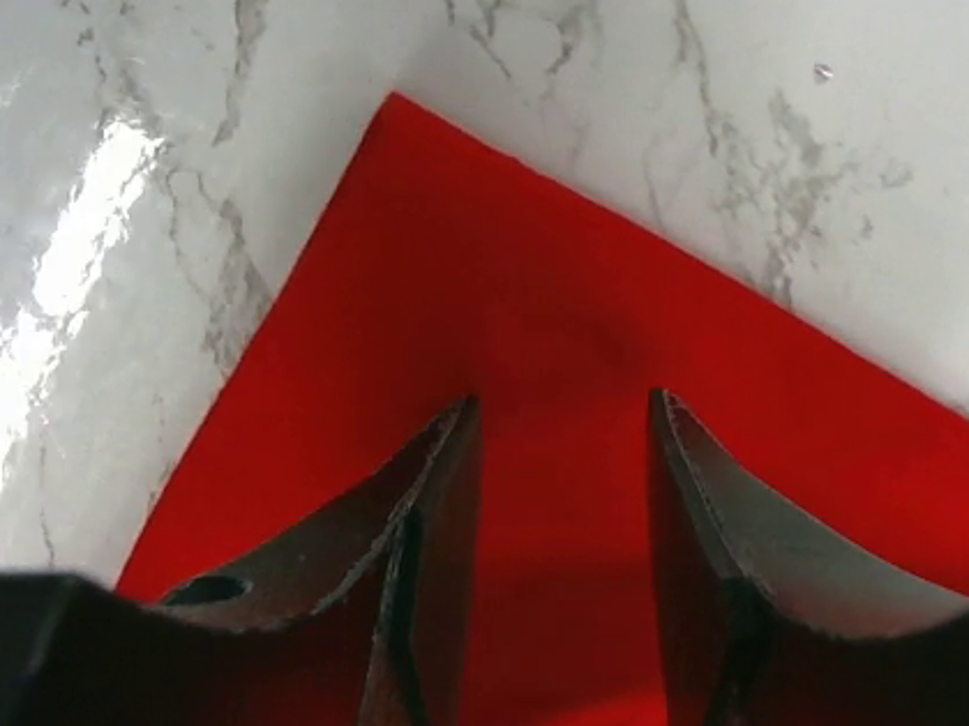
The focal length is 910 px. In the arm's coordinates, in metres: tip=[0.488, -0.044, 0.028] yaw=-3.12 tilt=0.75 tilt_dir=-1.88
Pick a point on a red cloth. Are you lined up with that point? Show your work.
Red cloth: pixel (511, 282)
Where the gripper would land, going straight down: (540, 400)
Offset right in the image ≈ -0.005 m
Offset up in the image ≈ 0.022 m
Image right, in the arm's axes = (cos(yaw), sin(yaw)) = (cos(-3.12), sin(-3.12)) = (-1.000, -0.022)
Image up, in the arm's axes = (-sin(yaw), cos(yaw)) = (0.022, -1.000)
Move = offset right × image right + offset up × image up = -0.005 × (-1.000, -0.022) + 0.022 × (0.022, -1.000) = (0.005, -0.022) m
New position = tip + move = (0.488, -0.044) + (0.005, -0.022) = (0.493, -0.066) m
Length of the move = √(0.005² + (-0.022)²) = 0.023 m
Lined up (within 0.02 m)? 0.023 ≥ 0.02, so no
